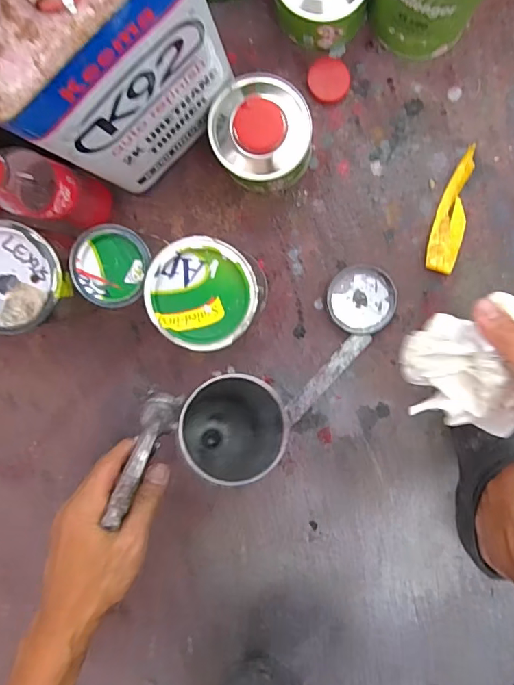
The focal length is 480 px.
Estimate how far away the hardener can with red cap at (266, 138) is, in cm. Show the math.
Edge pixels: (259, 72), (259, 190)
True span ~ 12.0 cm
Apparent span = 190 - 72 = 118 px
Depth = focal length * true span / apparent span = 480 * 12.0 / 118 = 48.8 cm
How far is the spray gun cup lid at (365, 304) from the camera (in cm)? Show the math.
Edge pixels: (325, 301), (397, 301)
True span ~ 8.1 cm
Apparent span = 397 - 325 = 72 px
Depth = focal length * true span / apparent span = 480 * 8.1 / 72 = 54.0 cm
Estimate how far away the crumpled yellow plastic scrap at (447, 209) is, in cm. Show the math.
Edge pixels: (471, 143), (438, 273)
True span ~ 14.9 cm
Apparent span = sqrt((471 - 438)**2 + (273 - 143)**2) = 134 px
Depth = focal length * true span / apparent span = 480 * 14.9 / 134 = 53.4 cm
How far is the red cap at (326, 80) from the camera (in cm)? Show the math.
Edge pixels: (328, 56), (328, 104)
True span ~ 5.3 cm
Apparent span = 104 - 56 = 48 px
Depth = focal length * true span / apparent span = 480 * 5.3 / 48 = 53.0 cm
